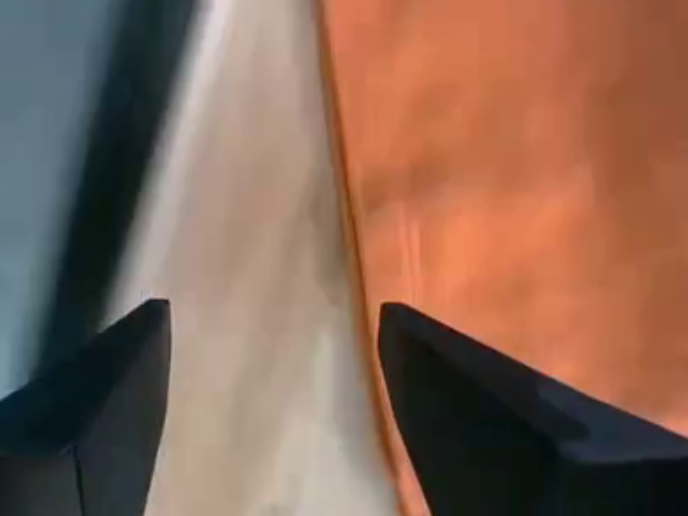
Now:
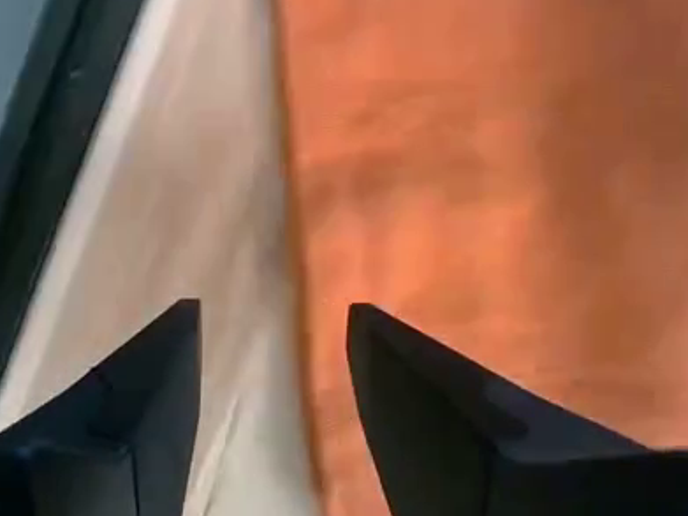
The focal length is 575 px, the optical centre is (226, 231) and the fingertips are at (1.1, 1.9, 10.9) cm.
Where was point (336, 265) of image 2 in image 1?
[392, 263]
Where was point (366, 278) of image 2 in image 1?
[420, 274]
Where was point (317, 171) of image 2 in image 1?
[369, 172]
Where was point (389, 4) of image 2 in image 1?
[429, 8]
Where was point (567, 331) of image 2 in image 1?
[620, 316]
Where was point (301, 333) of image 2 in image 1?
[364, 330]
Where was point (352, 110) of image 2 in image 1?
[400, 113]
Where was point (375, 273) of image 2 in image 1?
[429, 270]
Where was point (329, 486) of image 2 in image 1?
[400, 464]
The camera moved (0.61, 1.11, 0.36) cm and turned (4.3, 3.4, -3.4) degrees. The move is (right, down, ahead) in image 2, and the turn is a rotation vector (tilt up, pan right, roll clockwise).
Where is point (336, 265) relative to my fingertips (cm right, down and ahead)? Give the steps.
Match in image 1: (392, 263)
Lens distortion: small
With the camera's turn undone = (392, 263) rotated by (-4.3, -3.4, 3.4) degrees = (353, 314)
Parallax in y = 314 − 265 = 49 px
Pixels from centre = 314 − 231 = 83 px
Depth = (focal length × move down − pixels from centre × move ahead) ÷ parallax = (575 × 1.11 − 83 × 0.36) ÷ 49 = (638.25 − 29.88) ÷ 49 = 608.37 ÷ 49 = 12.4 cm
Right of the camera = (x − centre x) × depth ÷ focal length = (336 − 226) × 12.4 ÷ 575 = 2.4 cm
Down from the camera = (y − centre y) × depth ÷ focal length = (265 − 231) × 12.4 ÷ 575 = 0.7 cm
Offset = (right, down, depth) − fingertips = (2.4, 0.7, 12.4) − (1.1, 1.9, 10.9) = (1.3, -1.2, 1.5) cm
Would closing now pinch that exact spot? no
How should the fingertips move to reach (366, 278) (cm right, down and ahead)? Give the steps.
Match in image 1: (420, 274)
Lens distortion: small
With the camera's turn undone = (420, 274) rotated by (-4.3, -3.4, 3.4) degrees = (380, 327)
Parallax in y = 327 − 278 = 49 px
Pixels from centre = 327 − 231 = 96 px
Depth = (focal length × move down − pixels from centre × move ahead) ÷ parallax = (575 × 1.11 − 96 × 0.36) ÷ 49 = (638.25 − 34.56) ÷ 49 = 603.69 ÷ 49 = 12.3 cm
Right of the camera = (x − centre x) × depth ÷ focal length = (366 − 226) × 12.3 ÷ 575 = 3.0 cm
Down from the camera = (y − centre y) × depth ÷ focal length = (278 − 231) × 12.3 ÷ 575 = 1.0 cm
Offset = (right, down, depth) − fingertips = (3.0, 1.0, 12.3) − (1.1, 1.9, 10.9) = (1.9, -0.9, 1.4) cm
Would closing now pinch that exact spot? no
